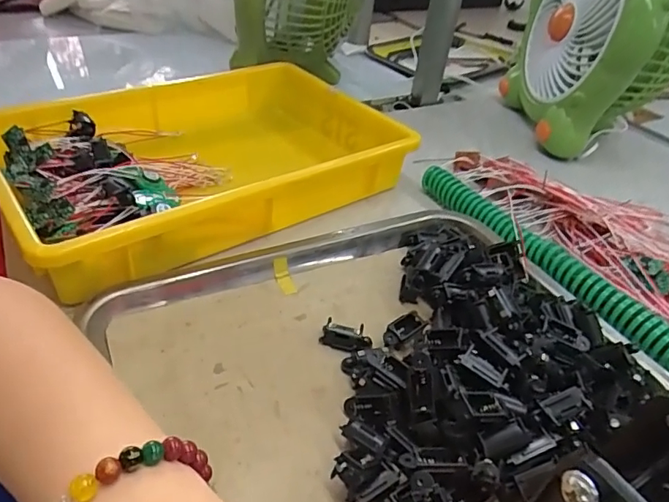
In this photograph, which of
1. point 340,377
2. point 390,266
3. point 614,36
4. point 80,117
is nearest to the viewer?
point 340,377

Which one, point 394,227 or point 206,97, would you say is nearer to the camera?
point 394,227

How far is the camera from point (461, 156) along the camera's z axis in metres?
0.586

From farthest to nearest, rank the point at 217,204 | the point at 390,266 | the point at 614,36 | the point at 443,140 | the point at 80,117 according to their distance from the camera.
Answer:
1. the point at 443,140
2. the point at 614,36
3. the point at 80,117
4. the point at 390,266
5. the point at 217,204

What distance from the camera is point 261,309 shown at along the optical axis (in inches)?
15.20

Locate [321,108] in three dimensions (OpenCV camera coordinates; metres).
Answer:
(-0.016, -0.168, 0.610)

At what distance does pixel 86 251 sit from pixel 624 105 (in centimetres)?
61.9

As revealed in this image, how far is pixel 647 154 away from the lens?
68.3 cm

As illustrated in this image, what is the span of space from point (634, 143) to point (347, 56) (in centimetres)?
46.7

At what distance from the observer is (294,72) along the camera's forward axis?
0.626 m

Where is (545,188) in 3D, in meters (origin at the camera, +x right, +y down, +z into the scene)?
(0.203, -0.060, 0.505)

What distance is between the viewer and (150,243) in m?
0.374

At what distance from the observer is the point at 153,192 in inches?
16.76

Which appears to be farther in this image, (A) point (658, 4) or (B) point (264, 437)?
(A) point (658, 4)

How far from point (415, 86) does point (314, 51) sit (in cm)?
15.2

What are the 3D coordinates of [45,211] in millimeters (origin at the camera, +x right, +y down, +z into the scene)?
(-226, -31, 398)

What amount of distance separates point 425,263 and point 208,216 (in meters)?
0.173

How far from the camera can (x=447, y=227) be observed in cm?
47.6

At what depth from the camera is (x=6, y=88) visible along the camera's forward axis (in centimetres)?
101.7

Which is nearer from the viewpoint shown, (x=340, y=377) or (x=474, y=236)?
(x=340, y=377)

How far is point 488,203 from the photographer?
525mm

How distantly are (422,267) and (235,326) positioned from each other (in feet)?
0.489
